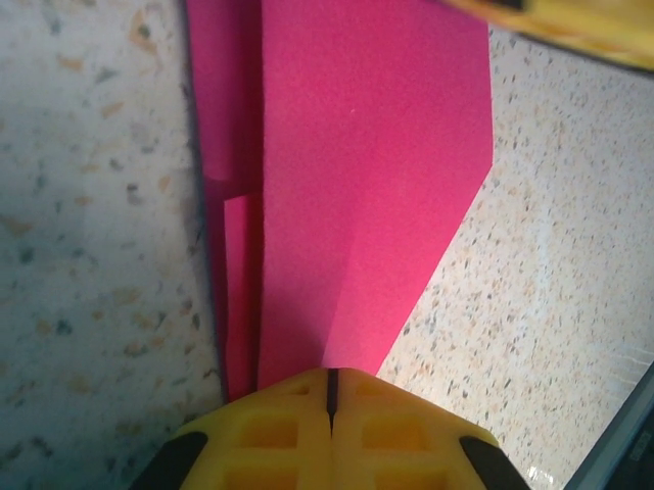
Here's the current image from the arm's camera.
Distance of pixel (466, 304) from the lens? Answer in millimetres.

It's 135 mm away.

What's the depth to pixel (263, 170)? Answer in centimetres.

7.5 cm.

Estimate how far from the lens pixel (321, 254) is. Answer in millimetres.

About 86 mm.

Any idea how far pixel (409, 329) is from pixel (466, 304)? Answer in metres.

I get 0.031 m.

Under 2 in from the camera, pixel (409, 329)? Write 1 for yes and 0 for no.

0

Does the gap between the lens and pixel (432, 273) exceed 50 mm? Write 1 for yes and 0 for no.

1

